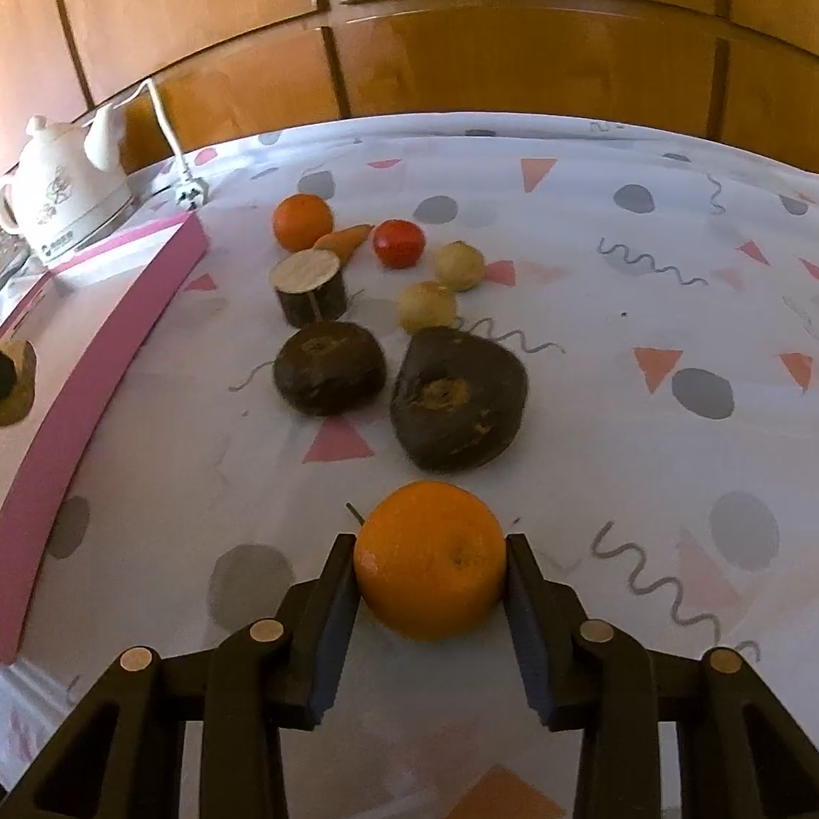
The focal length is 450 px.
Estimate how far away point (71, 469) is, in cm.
15.7
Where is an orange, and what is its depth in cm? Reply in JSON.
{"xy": [429, 550], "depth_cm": 9.9}
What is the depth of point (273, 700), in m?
0.06
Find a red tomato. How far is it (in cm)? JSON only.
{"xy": [396, 240], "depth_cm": 22.4}
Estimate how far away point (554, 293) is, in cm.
20.9
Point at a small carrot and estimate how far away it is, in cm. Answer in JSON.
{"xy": [344, 243], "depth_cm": 24.0}
